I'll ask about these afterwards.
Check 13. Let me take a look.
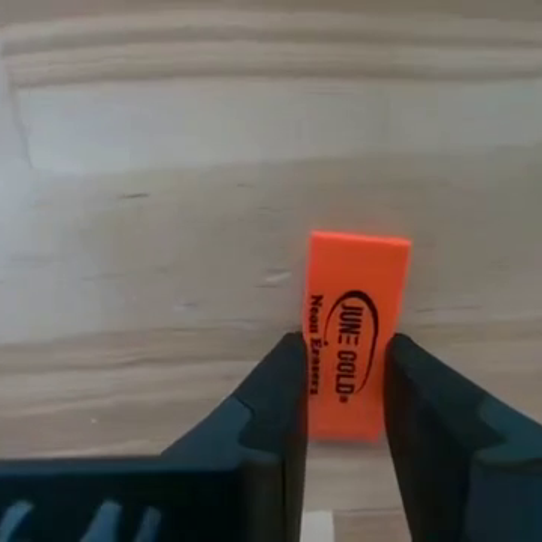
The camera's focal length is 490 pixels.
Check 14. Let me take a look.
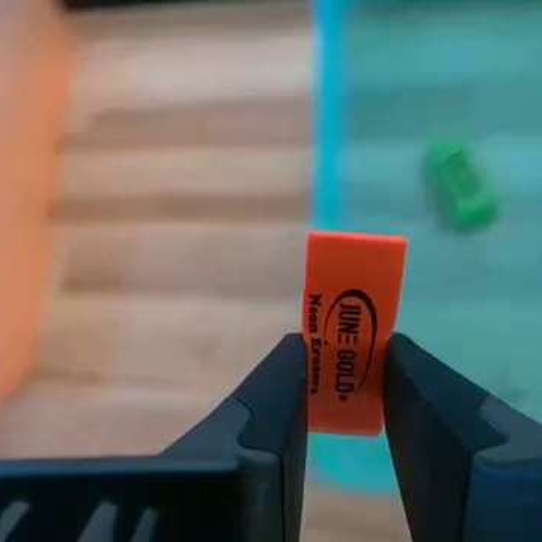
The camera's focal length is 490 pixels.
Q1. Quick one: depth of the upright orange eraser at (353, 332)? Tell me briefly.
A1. The camera is 9.7 cm from the upright orange eraser at (353, 332).

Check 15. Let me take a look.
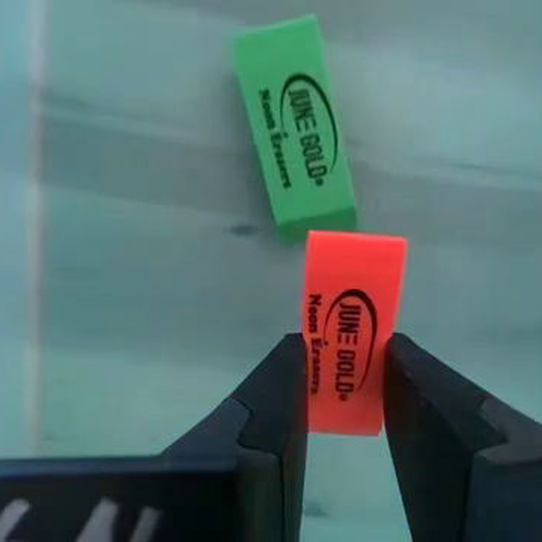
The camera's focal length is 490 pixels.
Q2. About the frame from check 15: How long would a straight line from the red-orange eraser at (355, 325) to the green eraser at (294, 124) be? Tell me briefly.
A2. Looks like 4.8 cm.

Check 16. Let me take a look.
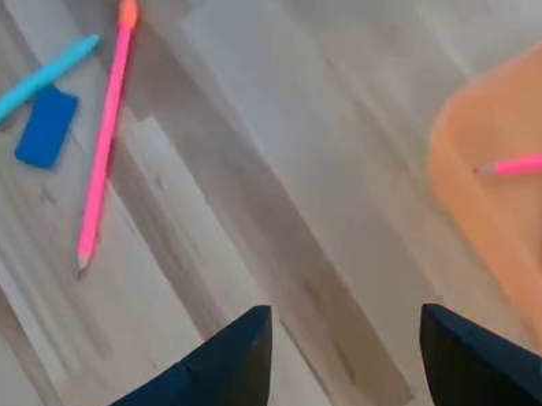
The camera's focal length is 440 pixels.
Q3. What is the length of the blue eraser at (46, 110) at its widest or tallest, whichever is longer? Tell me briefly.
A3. 5.1 cm, roughly.

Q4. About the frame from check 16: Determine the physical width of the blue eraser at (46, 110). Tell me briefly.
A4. About 2.5 cm, judging by the image.

